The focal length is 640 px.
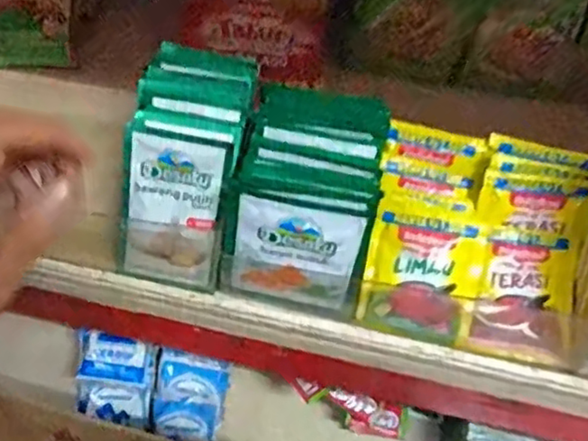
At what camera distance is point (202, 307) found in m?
0.406

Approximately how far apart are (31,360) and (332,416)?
0.406m

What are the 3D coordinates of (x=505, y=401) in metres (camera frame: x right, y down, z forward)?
(0.130, 0.113, 0.430)

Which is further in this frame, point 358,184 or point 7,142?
point 358,184

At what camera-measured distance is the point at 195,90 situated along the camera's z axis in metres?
0.399

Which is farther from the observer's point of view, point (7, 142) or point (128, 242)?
point (128, 242)

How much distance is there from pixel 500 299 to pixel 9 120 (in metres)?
0.311

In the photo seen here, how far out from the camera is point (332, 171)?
0.391m

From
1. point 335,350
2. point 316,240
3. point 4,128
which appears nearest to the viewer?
point 4,128

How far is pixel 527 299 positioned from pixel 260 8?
1.022 feet

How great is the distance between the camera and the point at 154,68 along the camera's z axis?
0.394 meters

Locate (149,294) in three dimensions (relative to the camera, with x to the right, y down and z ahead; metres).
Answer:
(-0.093, 0.048, 0.408)

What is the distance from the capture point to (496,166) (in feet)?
1.387

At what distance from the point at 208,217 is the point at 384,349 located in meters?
0.134

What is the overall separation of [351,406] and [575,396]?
1.245 ft

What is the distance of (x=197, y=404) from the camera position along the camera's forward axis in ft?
2.377

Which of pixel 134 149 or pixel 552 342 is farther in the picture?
pixel 552 342

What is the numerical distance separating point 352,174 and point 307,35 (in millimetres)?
203

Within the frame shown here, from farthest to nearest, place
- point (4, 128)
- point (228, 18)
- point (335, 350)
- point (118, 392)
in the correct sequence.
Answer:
point (118, 392), point (228, 18), point (335, 350), point (4, 128)

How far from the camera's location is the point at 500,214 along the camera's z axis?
0.426 m

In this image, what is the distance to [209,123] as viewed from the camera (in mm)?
392

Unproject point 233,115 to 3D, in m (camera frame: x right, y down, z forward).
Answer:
(-0.038, -0.064, 0.395)

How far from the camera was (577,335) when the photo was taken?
1.327ft
